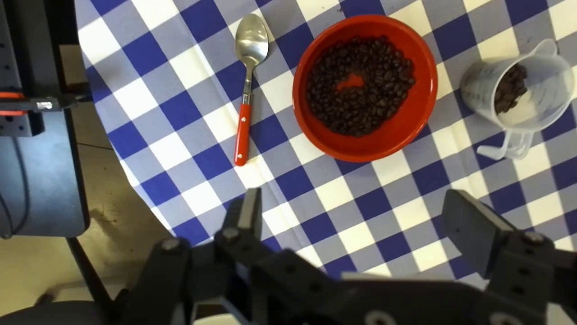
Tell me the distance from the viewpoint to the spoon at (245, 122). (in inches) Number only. 17.2
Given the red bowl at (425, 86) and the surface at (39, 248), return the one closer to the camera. red bowl at (425, 86)
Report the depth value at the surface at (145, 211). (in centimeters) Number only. 142.6
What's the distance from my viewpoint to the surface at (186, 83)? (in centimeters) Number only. 42.9
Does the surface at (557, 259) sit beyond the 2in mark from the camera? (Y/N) Y.
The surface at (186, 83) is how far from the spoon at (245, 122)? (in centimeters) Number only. 9.1
